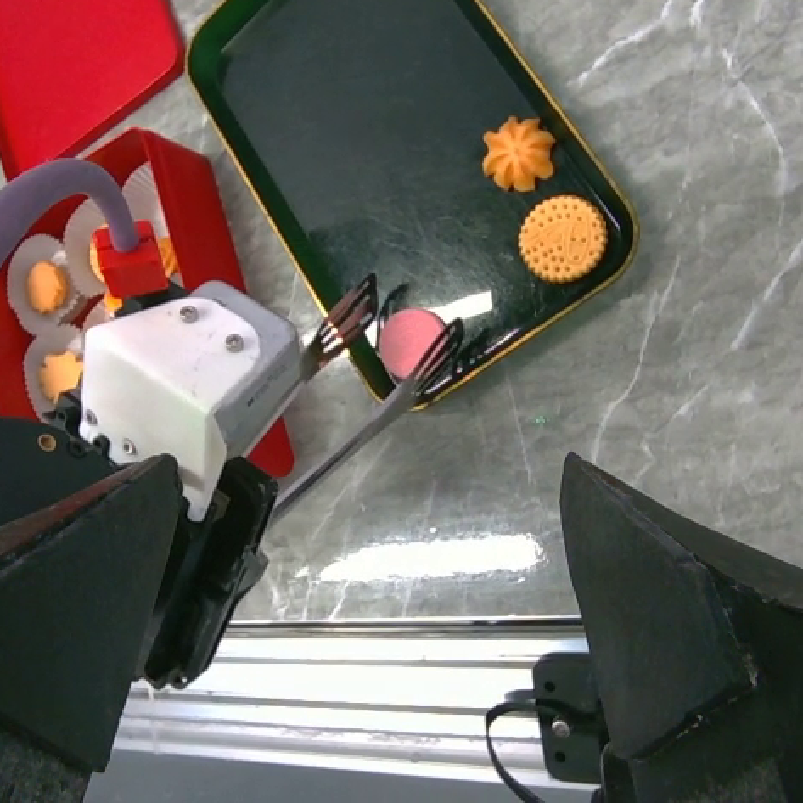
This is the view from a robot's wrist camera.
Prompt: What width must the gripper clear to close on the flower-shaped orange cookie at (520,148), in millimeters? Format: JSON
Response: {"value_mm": 36}

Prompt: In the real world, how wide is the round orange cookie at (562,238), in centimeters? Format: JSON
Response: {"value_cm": 5}

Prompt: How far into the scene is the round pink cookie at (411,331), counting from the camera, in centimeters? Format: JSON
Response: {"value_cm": 41}

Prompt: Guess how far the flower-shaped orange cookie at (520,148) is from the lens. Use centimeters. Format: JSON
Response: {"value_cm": 38}

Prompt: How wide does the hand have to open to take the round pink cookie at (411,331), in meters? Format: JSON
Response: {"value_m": 0.04}

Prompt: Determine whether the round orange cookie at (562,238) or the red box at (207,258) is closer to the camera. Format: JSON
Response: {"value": "round orange cookie"}

